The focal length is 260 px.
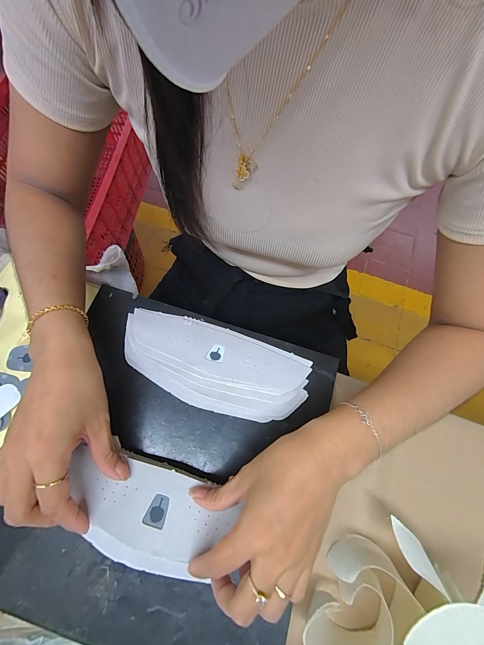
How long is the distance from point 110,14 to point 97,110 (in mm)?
83

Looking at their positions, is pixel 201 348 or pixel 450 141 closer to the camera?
pixel 450 141

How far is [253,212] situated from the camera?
0.242 metres

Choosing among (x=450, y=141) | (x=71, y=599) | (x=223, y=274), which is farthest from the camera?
(x=223, y=274)

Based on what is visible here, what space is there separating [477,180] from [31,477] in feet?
1.228

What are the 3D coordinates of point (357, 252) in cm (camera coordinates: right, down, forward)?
(11.9, -7.3, 27.4)

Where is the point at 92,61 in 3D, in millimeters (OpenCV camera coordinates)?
(-110, -192, 194)

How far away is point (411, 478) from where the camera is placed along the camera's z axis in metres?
0.292

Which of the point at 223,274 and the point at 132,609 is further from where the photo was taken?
the point at 223,274

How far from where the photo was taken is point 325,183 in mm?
205

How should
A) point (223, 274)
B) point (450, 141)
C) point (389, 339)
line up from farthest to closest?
point (389, 339) > point (223, 274) > point (450, 141)

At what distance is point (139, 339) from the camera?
27.0cm

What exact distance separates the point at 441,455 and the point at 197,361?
0.957 feet

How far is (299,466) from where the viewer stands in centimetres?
19.3

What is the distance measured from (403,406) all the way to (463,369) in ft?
0.214

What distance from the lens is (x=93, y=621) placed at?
0.736 feet

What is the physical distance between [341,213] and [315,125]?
69 mm

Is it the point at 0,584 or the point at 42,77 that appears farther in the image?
the point at 0,584

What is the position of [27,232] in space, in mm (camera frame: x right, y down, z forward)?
(-212, -89, 261)

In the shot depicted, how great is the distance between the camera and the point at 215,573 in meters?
0.183

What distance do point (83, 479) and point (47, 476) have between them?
50 millimetres

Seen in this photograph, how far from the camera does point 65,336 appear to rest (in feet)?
0.737

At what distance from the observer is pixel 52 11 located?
0.564ft
